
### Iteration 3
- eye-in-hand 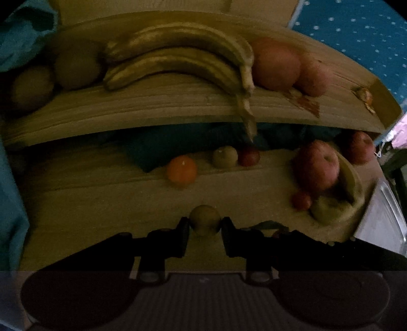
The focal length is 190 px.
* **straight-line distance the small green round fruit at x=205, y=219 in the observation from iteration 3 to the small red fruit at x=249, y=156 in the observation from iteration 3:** 0.102 m

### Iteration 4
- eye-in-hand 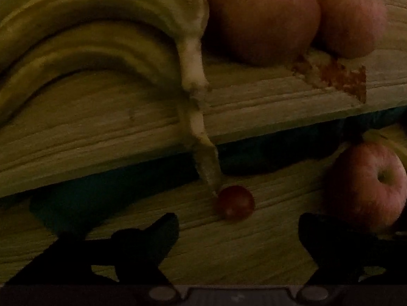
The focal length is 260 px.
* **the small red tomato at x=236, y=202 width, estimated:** 0.028 m
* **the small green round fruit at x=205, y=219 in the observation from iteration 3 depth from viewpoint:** 0.157 m
